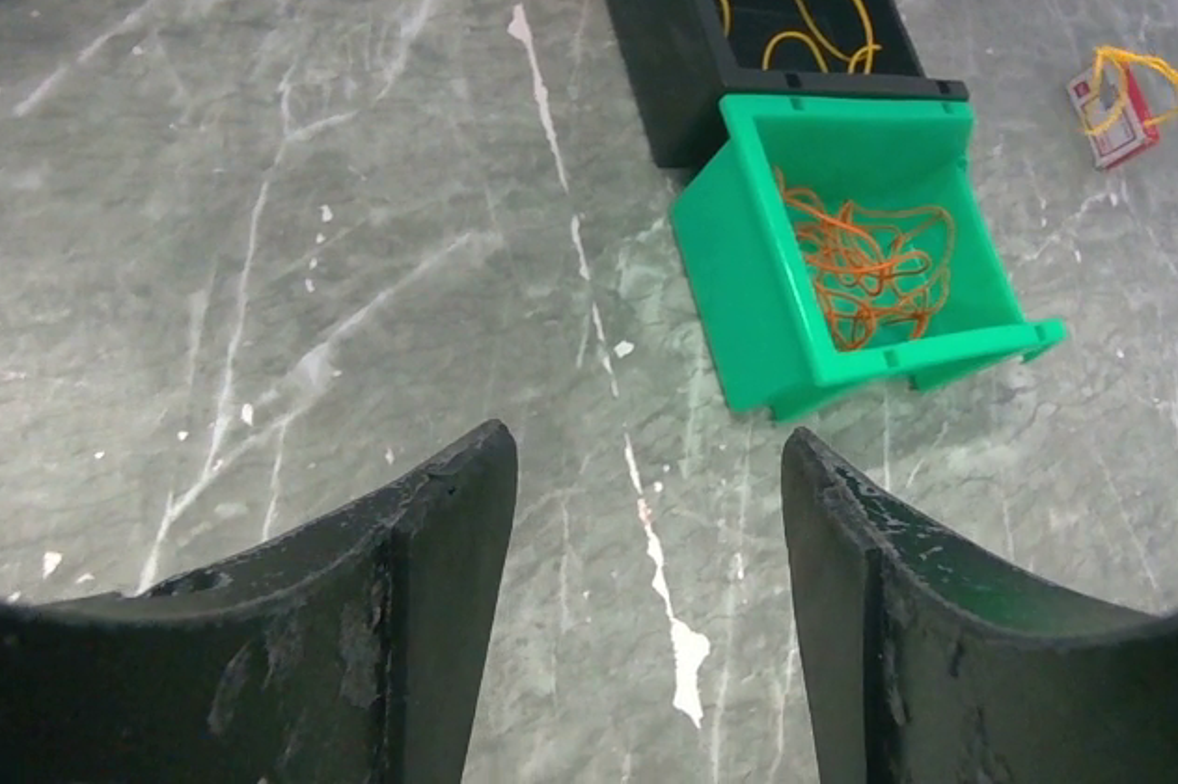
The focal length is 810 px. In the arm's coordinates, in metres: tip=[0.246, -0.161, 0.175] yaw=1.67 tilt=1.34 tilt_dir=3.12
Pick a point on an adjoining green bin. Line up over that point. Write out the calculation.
Adjoining green bin: at (876, 151)
Spot straight below the gripper: (455, 561)
Error right in the picture ≈ 0.160 m
Error up in the picture ≈ 0.191 m
Picture right, in the arm's axes = (cos(yaw), sin(yaw)) = (cos(1.67), sin(1.67)) = (-0.099, 0.995)
Picture up, in the arm's axes = (-sin(yaw), cos(yaw)) = (-0.995, -0.099)
Move = error right · picture right + error up · picture up = 0.160 · (-0.099, 0.995) + 0.191 · (-0.995, -0.099) = (-0.206, 0.140) m
Target = tip + move = (0.246, -0.161) + (-0.206, 0.140) = (0.040, -0.021) m
Distance to move = √((-0.206)² + 0.140²) = 0.249 m
Lined up before the move (within 0.02 m)? 0.249 ≥ 0.02, so no
